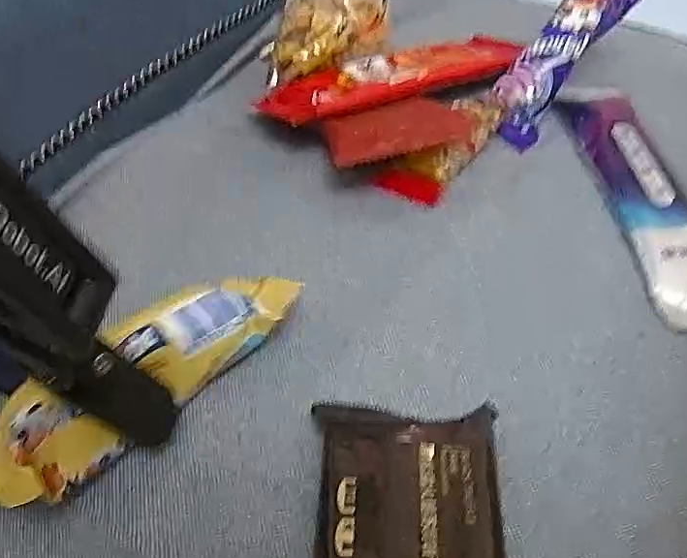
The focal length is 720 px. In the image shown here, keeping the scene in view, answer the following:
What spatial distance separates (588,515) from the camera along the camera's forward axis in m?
0.18

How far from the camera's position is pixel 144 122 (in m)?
0.34

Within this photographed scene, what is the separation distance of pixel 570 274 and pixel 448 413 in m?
0.08

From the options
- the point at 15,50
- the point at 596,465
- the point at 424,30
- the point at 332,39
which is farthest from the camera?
the point at 424,30

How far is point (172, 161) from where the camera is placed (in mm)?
323

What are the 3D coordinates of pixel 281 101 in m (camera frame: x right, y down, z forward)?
(-0.029, -0.082, 0.325)

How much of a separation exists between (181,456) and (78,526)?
1.46 inches

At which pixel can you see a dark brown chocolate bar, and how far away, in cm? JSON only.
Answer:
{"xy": [405, 541], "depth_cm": 13.5}

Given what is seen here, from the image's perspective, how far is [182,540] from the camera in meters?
0.18

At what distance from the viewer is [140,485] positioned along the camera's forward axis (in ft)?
0.65

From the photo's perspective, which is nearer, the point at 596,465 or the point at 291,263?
the point at 596,465

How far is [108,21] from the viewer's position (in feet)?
0.99

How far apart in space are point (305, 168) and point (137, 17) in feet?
0.37

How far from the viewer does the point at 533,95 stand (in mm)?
311

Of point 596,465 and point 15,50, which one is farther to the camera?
point 15,50

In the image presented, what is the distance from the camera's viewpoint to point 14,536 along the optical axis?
0.19m

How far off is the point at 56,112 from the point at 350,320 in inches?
6.37

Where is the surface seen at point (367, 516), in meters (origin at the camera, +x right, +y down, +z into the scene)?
(0.005, 0.048, 0.141)
